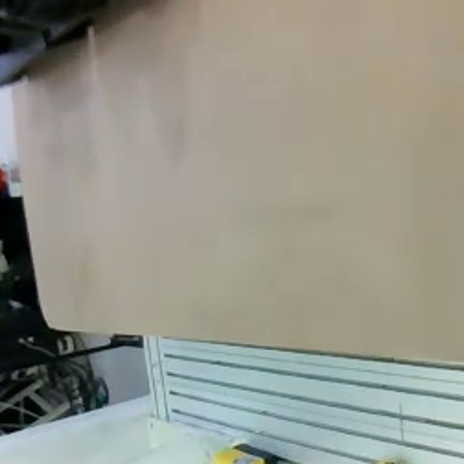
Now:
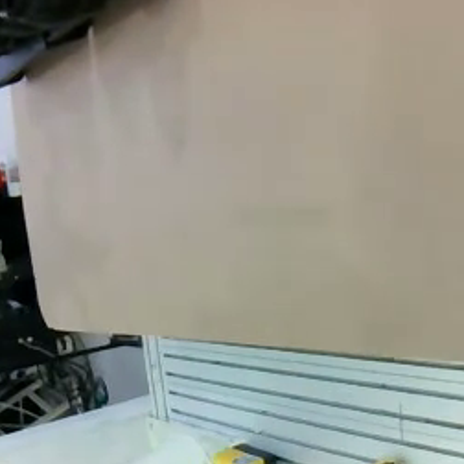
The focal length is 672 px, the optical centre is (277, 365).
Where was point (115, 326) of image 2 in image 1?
[115, 326]
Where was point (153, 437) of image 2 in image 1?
[154, 437]
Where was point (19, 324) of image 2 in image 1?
[20, 324]
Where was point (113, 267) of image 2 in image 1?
[113, 267]
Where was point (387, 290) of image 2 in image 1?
[387, 290]
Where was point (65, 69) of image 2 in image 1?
[65, 69]
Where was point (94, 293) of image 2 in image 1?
[95, 293]
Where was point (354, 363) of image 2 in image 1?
[354, 363]
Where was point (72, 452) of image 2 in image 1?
[73, 451]
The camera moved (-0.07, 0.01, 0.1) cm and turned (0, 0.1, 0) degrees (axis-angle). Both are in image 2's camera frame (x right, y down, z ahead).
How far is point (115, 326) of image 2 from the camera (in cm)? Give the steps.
Same point in image 1: (115, 326)
Lens distortion: small
With the camera's turn undone = (115, 326) rotated by (0, -0.1, 0) degrees = (114, 326)
Shift in x = 114 - 115 = -1 px, too small to triangulate
Depth ≈ 84.3 cm
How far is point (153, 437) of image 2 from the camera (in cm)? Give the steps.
Same point in image 1: (154, 437)
Lens distortion: small
With the camera's turn undone = (154, 437) rotated by (0, -0.1, 0) degrees = (153, 437)
Shift in x = 153 - 153 = 0 px, too small to triangulate
Depth ≈ 107.7 cm
